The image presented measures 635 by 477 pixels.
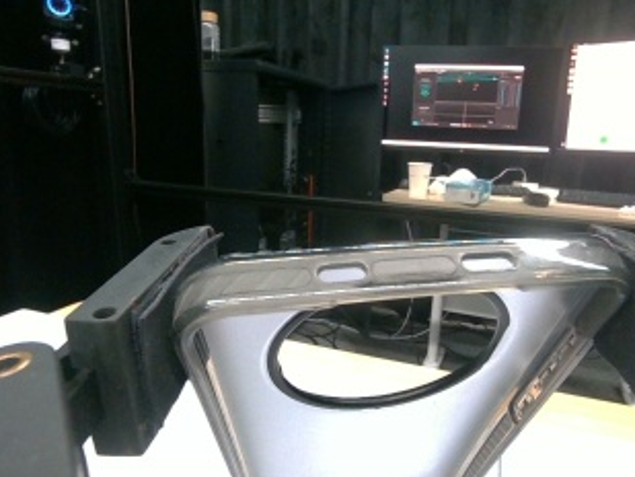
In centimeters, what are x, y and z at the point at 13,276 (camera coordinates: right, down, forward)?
(-85.8, 10.8, 134.4)

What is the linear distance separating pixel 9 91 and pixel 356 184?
1171 millimetres

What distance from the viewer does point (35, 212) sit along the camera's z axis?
4.547 ft

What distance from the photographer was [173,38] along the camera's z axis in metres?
1.43

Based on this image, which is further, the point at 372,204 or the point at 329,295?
the point at 372,204

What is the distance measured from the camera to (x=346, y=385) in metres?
0.48

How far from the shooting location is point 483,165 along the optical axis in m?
1.60

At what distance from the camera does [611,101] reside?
1.32 metres

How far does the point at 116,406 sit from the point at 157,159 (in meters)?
1.59

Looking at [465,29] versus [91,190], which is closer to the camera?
[91,190]

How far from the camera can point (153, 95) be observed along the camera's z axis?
1503 mm

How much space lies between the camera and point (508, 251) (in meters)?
0.08

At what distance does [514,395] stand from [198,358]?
0.07 meters

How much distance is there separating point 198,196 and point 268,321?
1.38 m

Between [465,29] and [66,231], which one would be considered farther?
[465,29]

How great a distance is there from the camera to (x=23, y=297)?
4.525 ft

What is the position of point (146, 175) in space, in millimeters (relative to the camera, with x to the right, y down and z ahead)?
(-576, -214, 1580)
